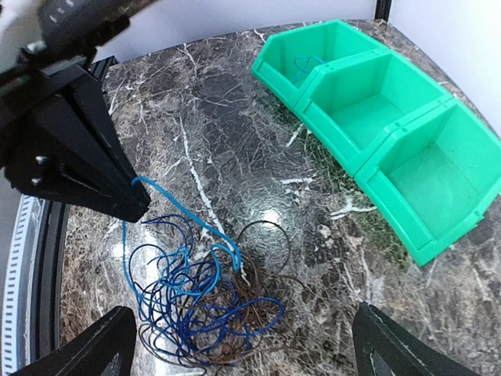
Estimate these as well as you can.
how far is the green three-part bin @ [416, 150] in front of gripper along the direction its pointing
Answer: 0.225 meters.
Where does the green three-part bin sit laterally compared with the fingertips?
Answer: Right: 0.223 meters.
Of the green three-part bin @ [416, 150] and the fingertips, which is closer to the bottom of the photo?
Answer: The fingertips.
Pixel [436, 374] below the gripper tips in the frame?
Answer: Yes.
